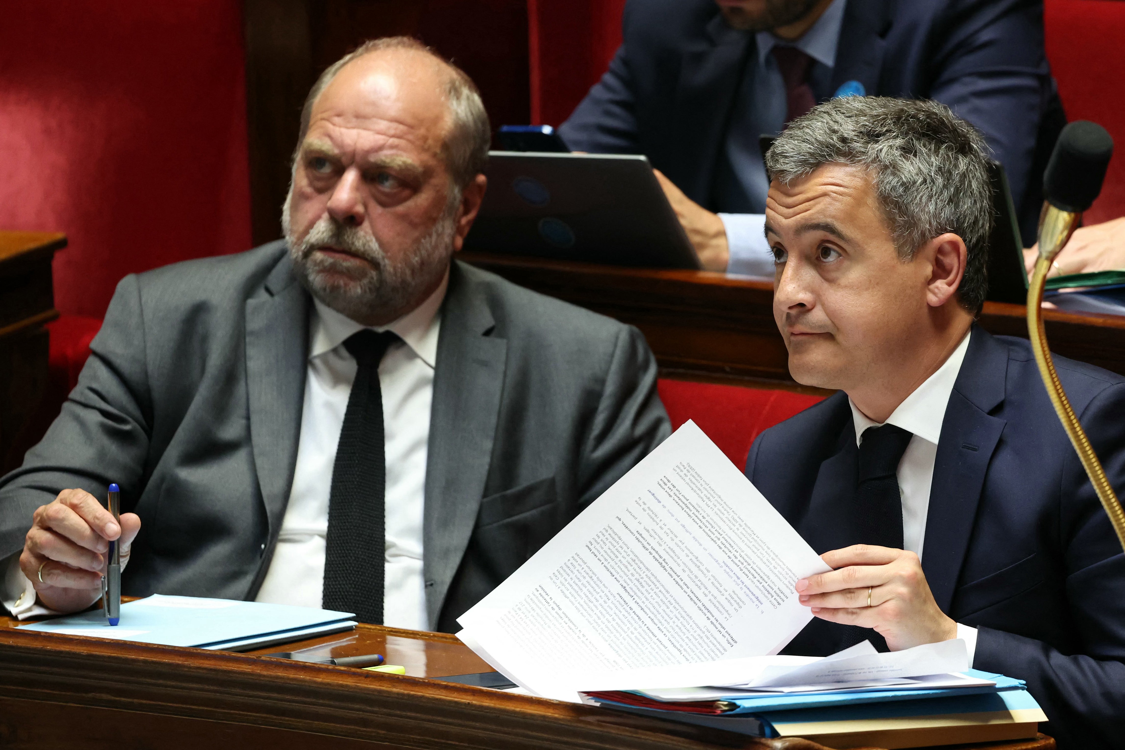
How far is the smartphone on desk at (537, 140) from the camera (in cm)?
978.3
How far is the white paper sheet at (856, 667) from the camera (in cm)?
878.3
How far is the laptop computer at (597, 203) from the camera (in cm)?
978.3
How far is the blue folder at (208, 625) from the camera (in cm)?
909.3
